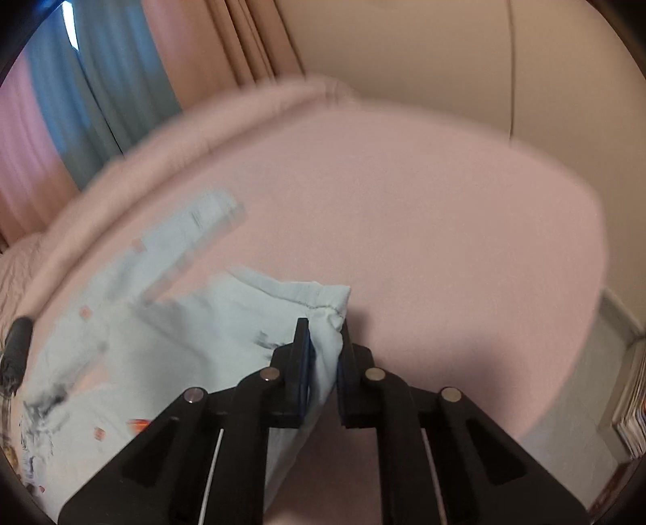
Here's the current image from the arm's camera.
The spot at column 368, row 284 is at a depth of 6.6 inches.
Comparing the spot at column 434, row 232 and the spot at column 358, row 387, the more distant object is the spot at column 434, row 232.
From the lens, the spot at column 391, row 71 is about 29.6 inches away.
A string stretched from the spot at column 152, row 171 to the spot at column 358, row 387 would measure 25.7 inches.
The camera is separated from the spot at column 360, row 219 by 8.3 inches.
The spot at column 152, row 171 appears at a camera distance of 18.6 inches.
Between the spot at column 360, row 219 and the spot at column 172, row 159, the distance is 21.2 inches.
distance from the spot at column 391, row 71 to the spot at column 434, row 232 is roughly 39.0 inches
